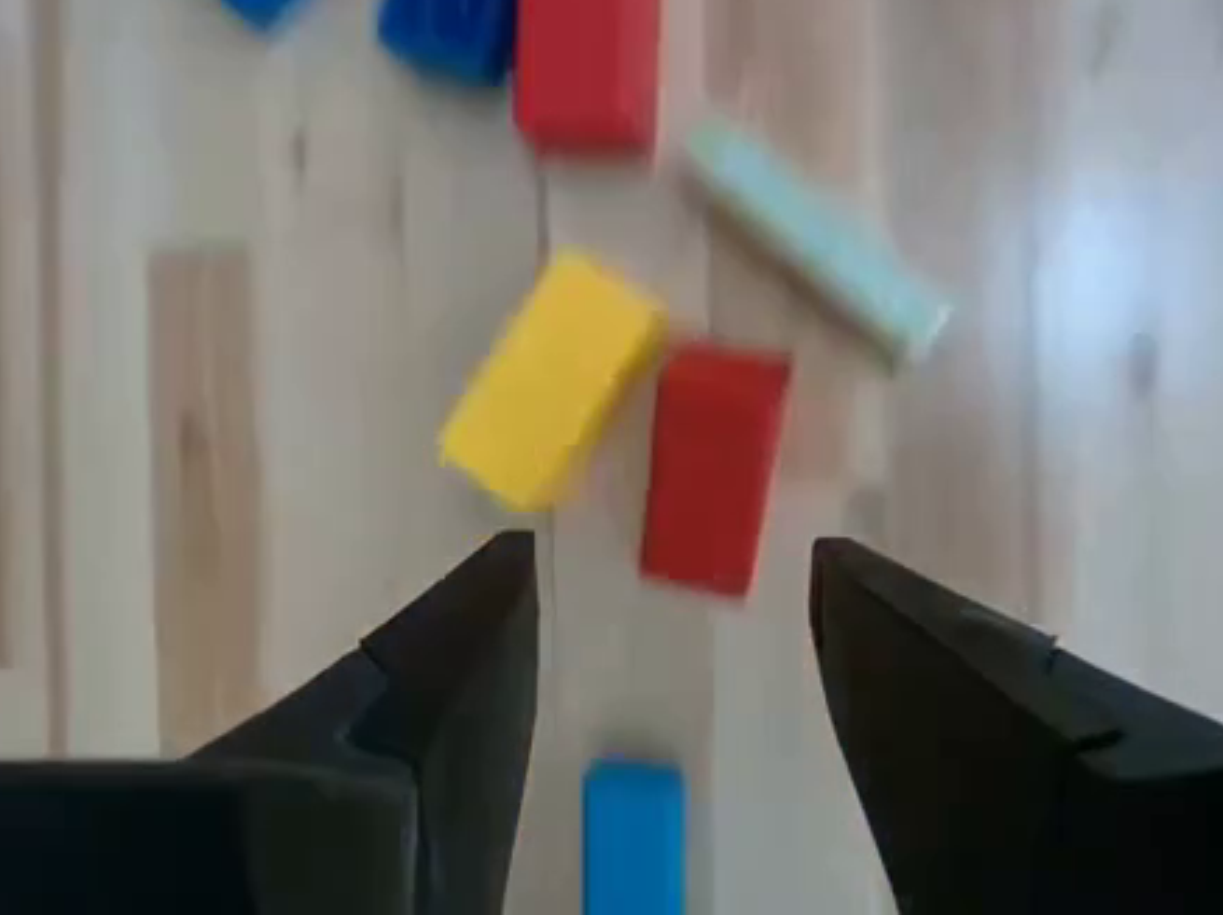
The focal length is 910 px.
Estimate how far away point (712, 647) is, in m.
0.24
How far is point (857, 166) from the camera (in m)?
0.23
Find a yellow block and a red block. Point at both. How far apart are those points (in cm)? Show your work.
Yellow block: pixel (555, 376), depth: about 21.8 cm
Red block: pixel (717, 463), depth: about 22.3 cm
Offset across the image: about 4.5 cm
Depth offset = 22.3 - 21.8 = 0.5 cm
Distance = sqrt(offset across the image^2 + depth offset^2) = sqrt(4.5^2 + 0.5^2) = 4.5 cm
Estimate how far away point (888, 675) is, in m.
0.08
